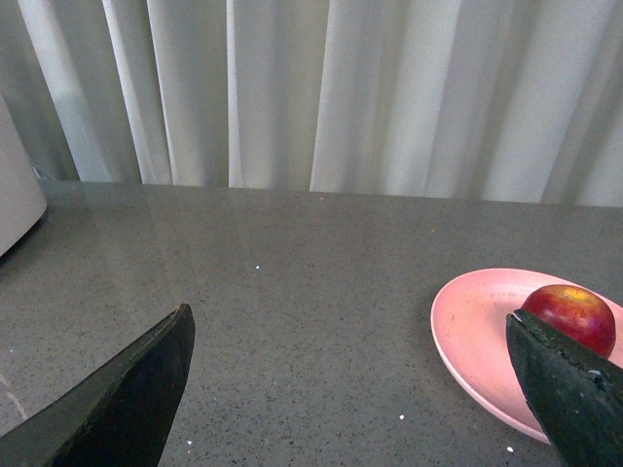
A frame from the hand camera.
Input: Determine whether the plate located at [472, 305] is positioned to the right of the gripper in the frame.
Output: yes
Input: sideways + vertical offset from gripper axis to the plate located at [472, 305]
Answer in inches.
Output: The alignment correction needed for the plate located at [472, 305] in the gripper frame is 7.1 in right and 8.9 in down.
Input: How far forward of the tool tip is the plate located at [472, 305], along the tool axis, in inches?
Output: The forward offset of the plate located at [472, 305] from the gripper's fingertips along the approach axis is 10.9 in.
